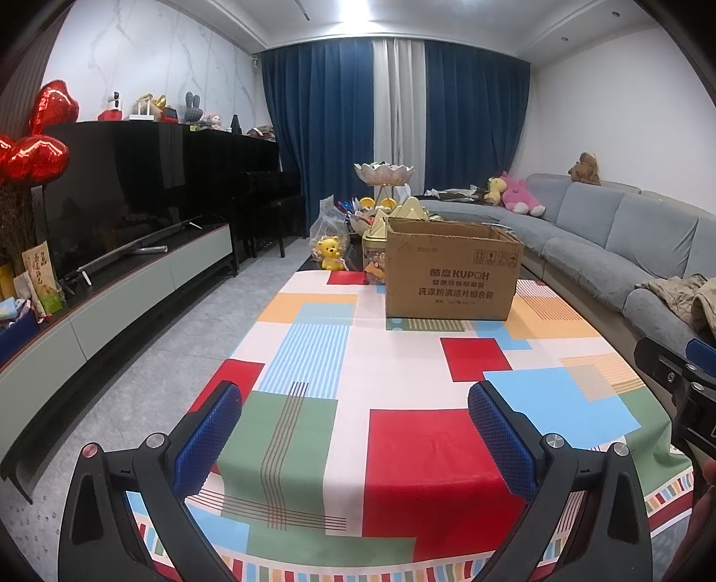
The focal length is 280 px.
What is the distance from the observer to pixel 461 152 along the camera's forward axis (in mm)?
2463

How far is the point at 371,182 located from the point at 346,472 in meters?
0.786

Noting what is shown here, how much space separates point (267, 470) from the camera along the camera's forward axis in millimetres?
217

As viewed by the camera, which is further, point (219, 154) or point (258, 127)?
point (258, 127)

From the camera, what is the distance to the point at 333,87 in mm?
2212

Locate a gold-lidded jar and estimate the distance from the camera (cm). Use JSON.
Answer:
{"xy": [375, 259], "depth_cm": 60.0}

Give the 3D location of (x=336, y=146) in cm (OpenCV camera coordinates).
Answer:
(-18.6, -162.5, 249.6)

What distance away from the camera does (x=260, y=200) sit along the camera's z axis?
6.321ft

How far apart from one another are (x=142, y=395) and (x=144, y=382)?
0.274 ft

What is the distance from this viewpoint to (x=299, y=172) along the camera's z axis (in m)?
2.688

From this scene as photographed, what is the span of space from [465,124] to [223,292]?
110.98 inches

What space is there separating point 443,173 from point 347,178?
40.05 inches

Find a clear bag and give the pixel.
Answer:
(329, 225)

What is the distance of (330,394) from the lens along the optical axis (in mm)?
314

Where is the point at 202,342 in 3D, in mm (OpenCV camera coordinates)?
(-703, 174, 1121)

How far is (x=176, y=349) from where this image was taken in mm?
1055

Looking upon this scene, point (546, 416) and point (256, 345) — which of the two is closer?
point (546, 416)

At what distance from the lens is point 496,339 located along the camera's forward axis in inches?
16.06

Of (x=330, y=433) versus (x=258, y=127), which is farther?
(x=258, y=127)
